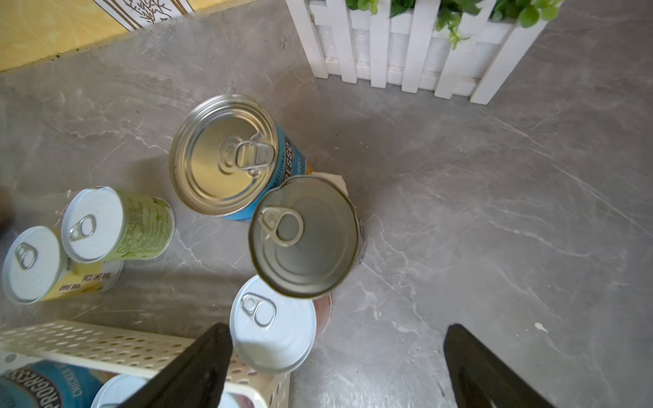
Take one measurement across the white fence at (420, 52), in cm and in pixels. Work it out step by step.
Actual size ~ 20.3 cm
Endpoints: (305, 52), (525, 52)
Apparent size = 525 - 305 = 220 px
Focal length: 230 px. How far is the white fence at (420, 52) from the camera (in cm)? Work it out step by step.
Depth = focal length * actual size / apparent size = 230 * 20.3 / 220 = 21.2 cm
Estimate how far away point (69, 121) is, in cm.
35.3
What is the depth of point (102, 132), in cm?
33.9
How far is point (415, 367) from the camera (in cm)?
22.1
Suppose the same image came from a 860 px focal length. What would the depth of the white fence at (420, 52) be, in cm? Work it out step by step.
Depth = focal length * actual size / apparent size = 860 * 20.3 / 220 = 79.4 cm
